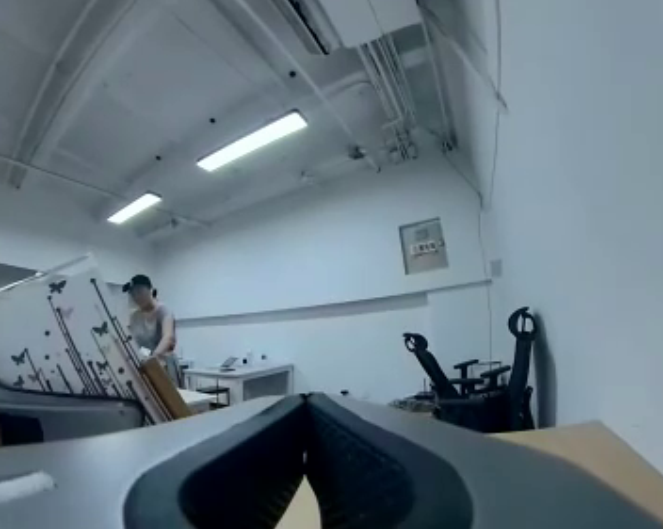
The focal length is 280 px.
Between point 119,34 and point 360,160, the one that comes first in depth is point 119,34.
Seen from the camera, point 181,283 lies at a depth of 4.35 meters.
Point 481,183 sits 2.41 meters from the camera.
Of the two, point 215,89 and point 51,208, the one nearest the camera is point 215,89.
